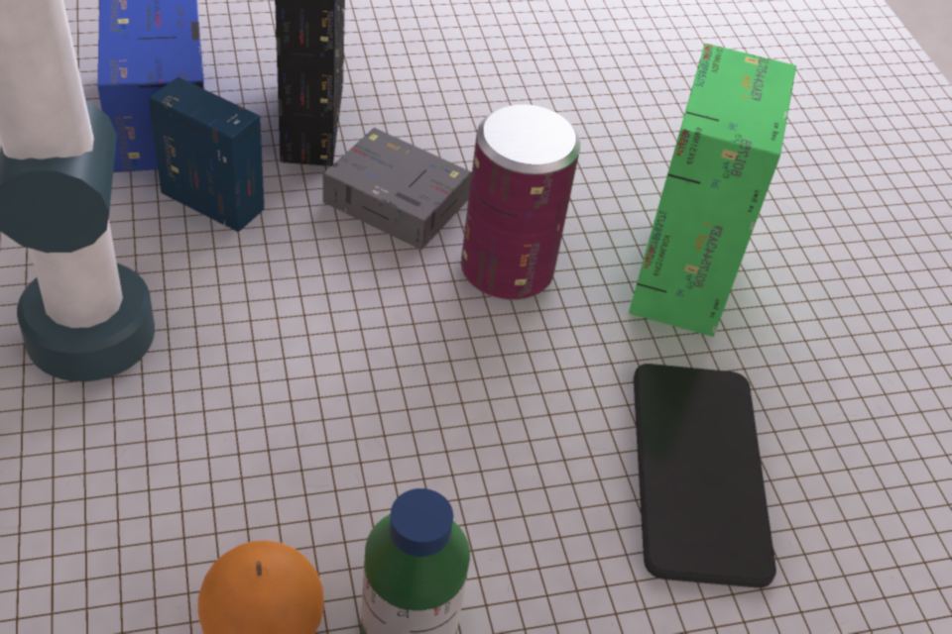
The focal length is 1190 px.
Q: How big is the depth gap between the spot at pixel [270, 102] and the box seen at [208, 153], in centimeters? Just the number.
A: 14.2
Q: The spot at pixel [545, 154] and the bottle seen at [415, 568]: which of them is farther from the lens?
A: spot at pixel [545, 154]
Q: Would you say the can seen at [518, 200] sits under 100 cm away from the camera? True or false?
A: True
Q: hey which is further back, the spot at pixel [454, 516] or the spot at pixel [579, 179]
A: spot at pixel [579, 179]
Q: checking depth order, the spot at pixel [418, 588] or the spot at pixel [116, 0] nearer the camera?
A: spot at pixel [418, 588]
Q: camera to the spot at pixel [343, 513] distance pls
Answer in centimeters. Just the number.
A: 68.9
Q: How long would a straight line from the bottle seen at [415, 568] to the box seen at [208, 153] be, in centimeters? Just the number.
A: 35.7
Q: how far is the spot at pixel [116, 0] from the can seen at [518, 200] in real life
Answer in centimeters. Just the number.
A: 35.6
